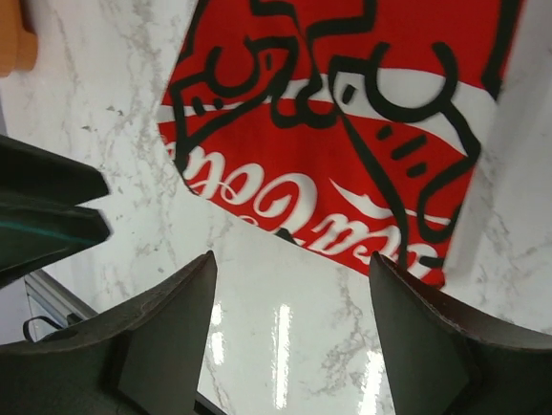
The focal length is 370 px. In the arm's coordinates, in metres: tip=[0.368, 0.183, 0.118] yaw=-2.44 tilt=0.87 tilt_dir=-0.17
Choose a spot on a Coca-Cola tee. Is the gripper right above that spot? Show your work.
Coca-Cola tee: at (327, 112)
Where the gripper would land: (371, 223)
Gap right in the image ≈ -0.026 m
Gap up in the image ≈ 0.060 m
Image right, in the arm's axes = (cos(yaw), sin(yaw)) = (cos(-2.44), sin(-2.44)) = (-0.764, -0.645)
Image up, in the arm's axes = (-sin(yaw), cos(yaw)) = (0.645, -0.764)
Move = gap right × image right + gap up × image up = -0.026 × (-0.764, -0.645) + 0.060 × (0.645, -0.764) = (0.059, -0.029) m
Target = tip + move = (0.368, 0.183) + (0.059, -0.029) = (0.427, 0.154) m
Distance to move = √(0.059² + (-0.029)²) = 0.066 m
Lined up (within 0.02 m)? 0.066 ≥ 0.02, so no
